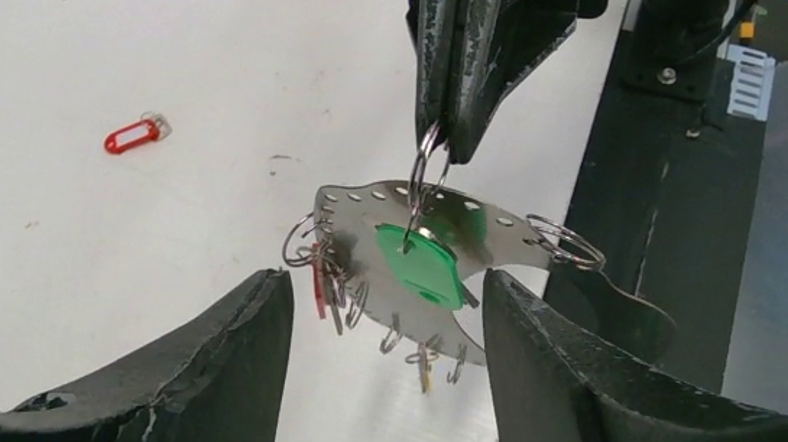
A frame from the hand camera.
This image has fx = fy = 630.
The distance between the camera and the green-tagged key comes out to 16.6 centimetres.
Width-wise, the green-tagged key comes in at 2.4 centimetres.
